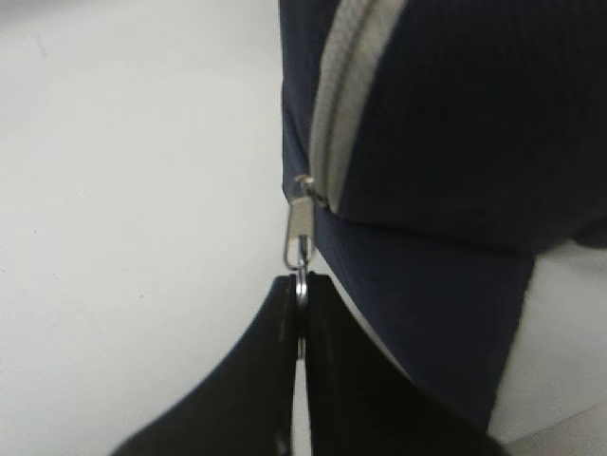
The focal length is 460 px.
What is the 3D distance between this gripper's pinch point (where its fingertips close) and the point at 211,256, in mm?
112

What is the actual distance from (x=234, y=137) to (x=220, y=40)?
0.101 metres

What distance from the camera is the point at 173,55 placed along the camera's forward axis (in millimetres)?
324

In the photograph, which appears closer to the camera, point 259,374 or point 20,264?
point 259,374

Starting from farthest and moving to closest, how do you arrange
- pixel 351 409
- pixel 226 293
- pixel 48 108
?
pixel 48 108 > pixel 226 293 > pixel 351 409

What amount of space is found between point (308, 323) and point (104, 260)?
6.32 inches

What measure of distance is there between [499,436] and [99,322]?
0.554 feet

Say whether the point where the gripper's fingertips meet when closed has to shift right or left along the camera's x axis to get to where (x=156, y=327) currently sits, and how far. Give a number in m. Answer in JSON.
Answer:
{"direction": "left", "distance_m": 0.064}

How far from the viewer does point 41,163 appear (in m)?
0.266

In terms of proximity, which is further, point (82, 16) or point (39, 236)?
point (82, 16)

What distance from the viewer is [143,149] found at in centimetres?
27.0

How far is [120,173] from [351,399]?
0.740 feet

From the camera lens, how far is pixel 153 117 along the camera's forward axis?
287 millimetres

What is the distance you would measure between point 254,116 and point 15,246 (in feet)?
0.475

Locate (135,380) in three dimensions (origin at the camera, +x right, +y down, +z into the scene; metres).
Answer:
(-0.069, 0.069, 0.190)

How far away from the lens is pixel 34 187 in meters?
0.256

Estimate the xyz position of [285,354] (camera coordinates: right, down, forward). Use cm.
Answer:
(-0.4, 2.5, 8.2)

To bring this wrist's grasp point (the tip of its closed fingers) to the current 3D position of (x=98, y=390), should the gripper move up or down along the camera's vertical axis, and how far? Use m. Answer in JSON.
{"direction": "down", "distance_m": 0.047}

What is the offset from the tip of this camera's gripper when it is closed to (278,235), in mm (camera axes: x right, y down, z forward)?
(-12, -13, 108)

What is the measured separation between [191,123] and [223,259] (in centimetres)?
10.1

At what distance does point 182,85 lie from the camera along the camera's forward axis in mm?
305

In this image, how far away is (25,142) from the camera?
277 mm

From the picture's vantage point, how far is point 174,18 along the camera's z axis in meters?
0.353

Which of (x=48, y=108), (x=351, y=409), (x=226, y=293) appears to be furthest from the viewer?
(x=48, y=108)

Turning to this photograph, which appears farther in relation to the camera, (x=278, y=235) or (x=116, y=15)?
(x=116, y=15)

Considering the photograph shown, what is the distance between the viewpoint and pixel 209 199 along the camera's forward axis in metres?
0.245

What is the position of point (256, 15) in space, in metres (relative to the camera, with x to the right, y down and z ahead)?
(-0.037, -0.147, 0.352)
